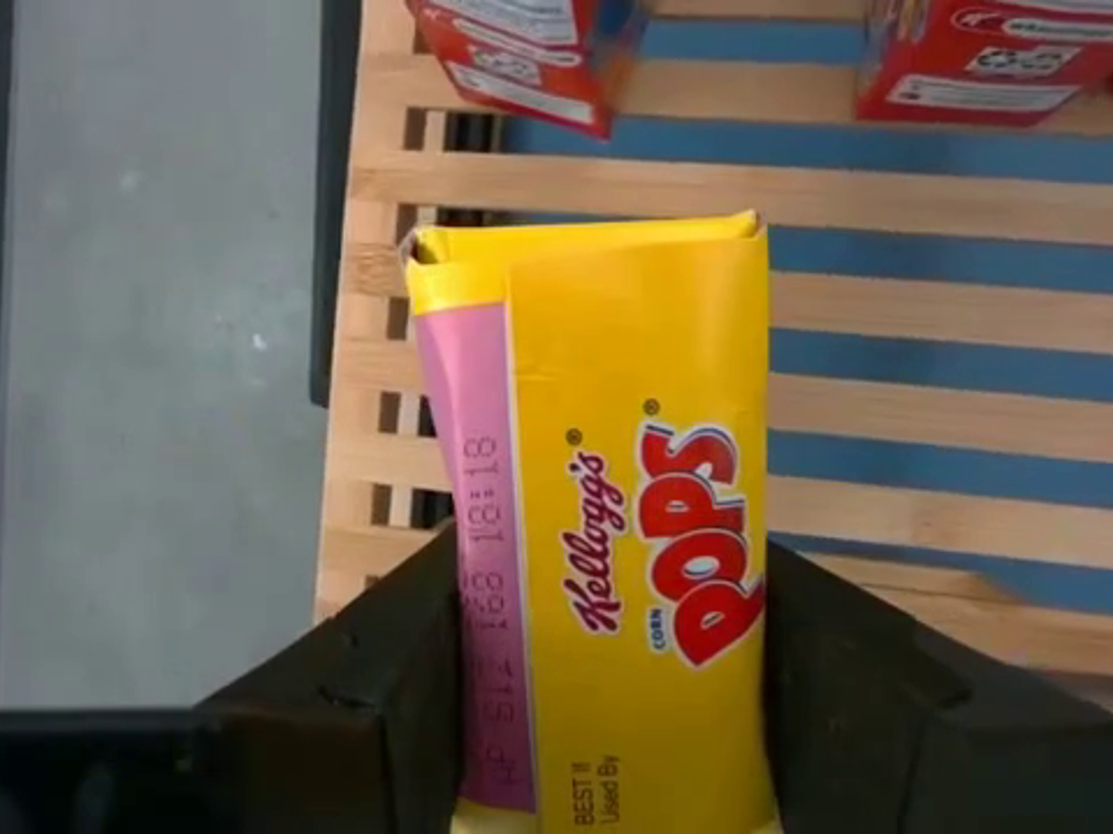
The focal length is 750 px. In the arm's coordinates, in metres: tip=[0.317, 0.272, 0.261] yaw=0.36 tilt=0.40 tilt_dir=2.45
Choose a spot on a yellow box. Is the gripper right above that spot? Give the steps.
Yellow box: pixel (608, 487)
Spot straight below the gripper: (602, 555)
Gap right in the image ≈ 0.004 m
Gap up in the image ≈ 0.013 m
Image right, in the arm's axes = (cos(yaw), sin(yaw)) = (cos(0.36), sin(0.36)) = (0.936, 0.352)
Image up, in the arm's axes = (-sin(yaw), cos(yaw)) = (-0.352, 0.936)
Move = gap right * image right + gap up * image up = 0.004 * (0.936, 0.352) + 0.013 * (-0.352, 0.936) = (-0.001, 0.014) m
New position = tip + move = (0.317, 0.272) + (-0.001, 0.014) = (0.316, 0.286) m
Distance to move = sqrt((-0.001)^2 + 0.014^2) = 0.014 m
Lined up (within 0.02 m)? 0.014 < 0.02, so yes
